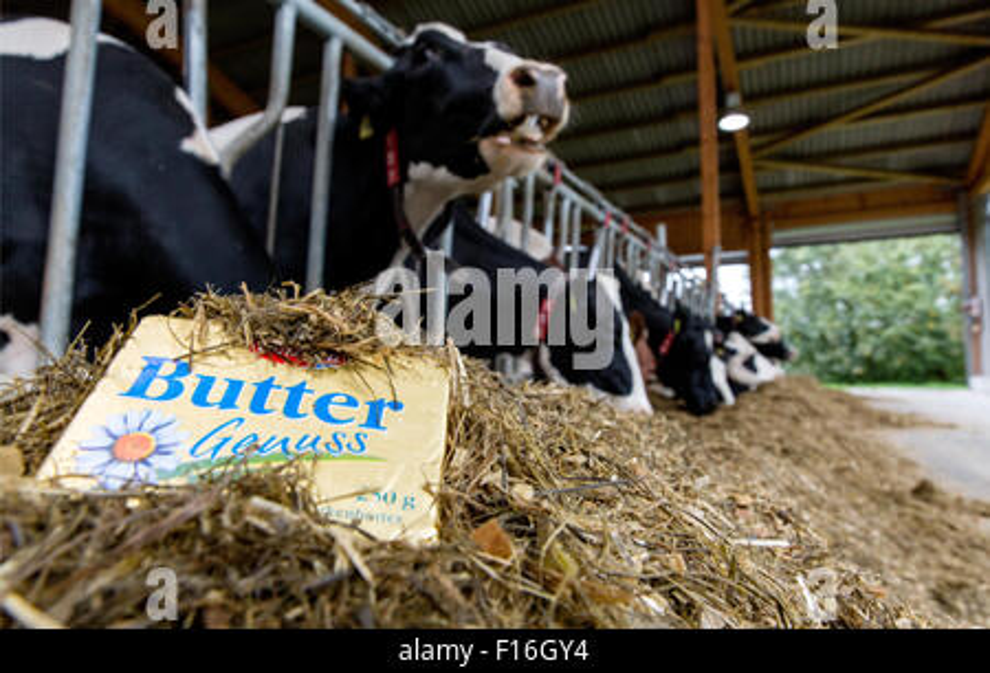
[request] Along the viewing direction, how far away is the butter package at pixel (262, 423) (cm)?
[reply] 17.3 cm.
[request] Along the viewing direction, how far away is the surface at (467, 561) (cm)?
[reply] 14.8 cm.
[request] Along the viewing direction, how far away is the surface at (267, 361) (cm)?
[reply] 18.9 cm.
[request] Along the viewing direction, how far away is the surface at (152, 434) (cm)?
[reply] 16.4 cm.
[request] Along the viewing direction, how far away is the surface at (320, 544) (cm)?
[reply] 14.4 cm.
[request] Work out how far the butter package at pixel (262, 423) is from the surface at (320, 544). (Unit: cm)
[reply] Just about 4.4 cm.
